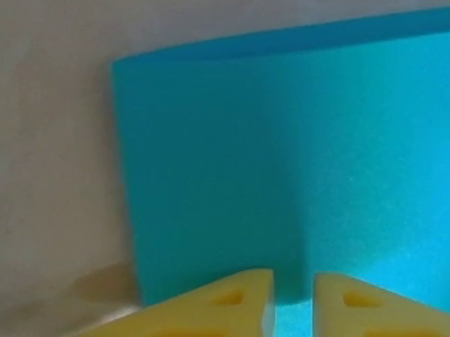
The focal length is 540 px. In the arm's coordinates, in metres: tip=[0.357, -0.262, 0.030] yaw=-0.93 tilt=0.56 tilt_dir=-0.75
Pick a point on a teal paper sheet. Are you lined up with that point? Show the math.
Teal paper sheet: at (408, 153)
Where the gripper would land: (286, 286)
Gap right in the picture ~ 0.025 m
Gap up in the picture ~ 0.021 m
Picture right, in the arm's axes = (cos(yaw), sin(yaw)) = (cos(-0.93), sin(-0.93)) = (0.598, -0.802)
Picture up, in the arm's axes = (-sin(yaw), cos(yaw)) = (0.802, 0.598)
Move = gap right * picture right + gap up * picture up = 0.025 * (0.598, -0.802) + 0.021 * (0.802, 0.598) = (0.032, -0.007) m
New position = tip + move = (0.357, -0.262) + (0.032, -0.007) = (0.389, -0.269) m
Length of the move = sqrt(0.032**2 + (-0.007)**2) = 0.033 m
Lined up (within 0.02 m)? 0.033 >= 0.02, so no
